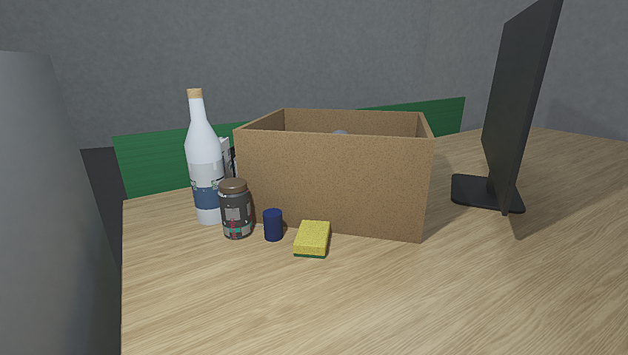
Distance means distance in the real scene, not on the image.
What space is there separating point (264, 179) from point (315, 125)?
298 millimetres

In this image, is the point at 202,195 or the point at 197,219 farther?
the point at 197,219

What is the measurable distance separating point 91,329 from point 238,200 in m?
0.328

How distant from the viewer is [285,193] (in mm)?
650

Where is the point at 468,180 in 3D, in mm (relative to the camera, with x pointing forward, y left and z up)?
(902, -466, -8)

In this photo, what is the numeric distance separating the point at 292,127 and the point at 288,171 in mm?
302

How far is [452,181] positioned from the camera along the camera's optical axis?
2.928 feet

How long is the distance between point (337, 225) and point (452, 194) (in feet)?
1.196

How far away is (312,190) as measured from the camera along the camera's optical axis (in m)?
0.631

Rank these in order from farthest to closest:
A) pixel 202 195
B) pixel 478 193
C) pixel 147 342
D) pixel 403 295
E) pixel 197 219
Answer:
pixel 478 193 > pixel 197 219 > pixel 202 195 > pixel 403 295 > pixel 147 342

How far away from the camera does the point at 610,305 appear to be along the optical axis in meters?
0.458

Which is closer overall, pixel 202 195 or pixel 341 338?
pixel 341 338

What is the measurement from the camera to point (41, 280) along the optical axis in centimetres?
36.6

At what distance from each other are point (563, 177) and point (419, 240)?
0.671 meters

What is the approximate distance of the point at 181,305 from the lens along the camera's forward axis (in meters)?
0.467

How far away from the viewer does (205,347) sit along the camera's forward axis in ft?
1.308

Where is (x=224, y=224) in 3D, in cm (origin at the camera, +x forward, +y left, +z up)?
(62.7, 18.9, -9.9)

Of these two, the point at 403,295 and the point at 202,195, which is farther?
the point at 202,195

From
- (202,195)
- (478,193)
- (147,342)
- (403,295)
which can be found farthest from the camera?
(478,193)

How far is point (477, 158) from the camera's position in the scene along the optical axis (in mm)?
1120

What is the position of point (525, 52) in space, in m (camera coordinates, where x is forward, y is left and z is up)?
(0.573, -0.406, 0.239)

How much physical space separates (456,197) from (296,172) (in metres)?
0.453

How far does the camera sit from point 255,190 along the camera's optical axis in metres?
0.666
